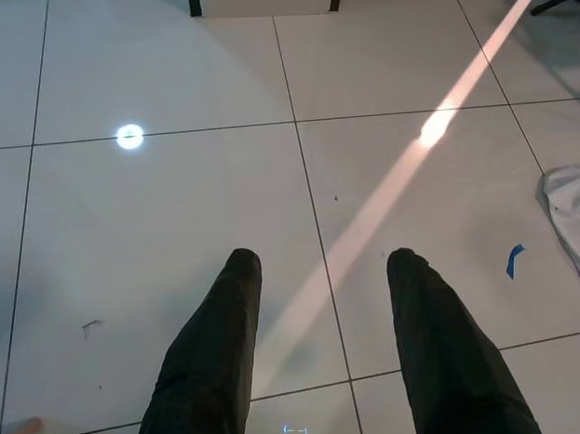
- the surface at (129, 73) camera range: 34 inches
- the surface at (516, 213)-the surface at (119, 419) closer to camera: the surface at (119, 419)
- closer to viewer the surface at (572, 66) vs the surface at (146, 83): the surface at (146, 83)
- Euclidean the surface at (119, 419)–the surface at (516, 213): 34 inches
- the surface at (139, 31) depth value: 36 inches
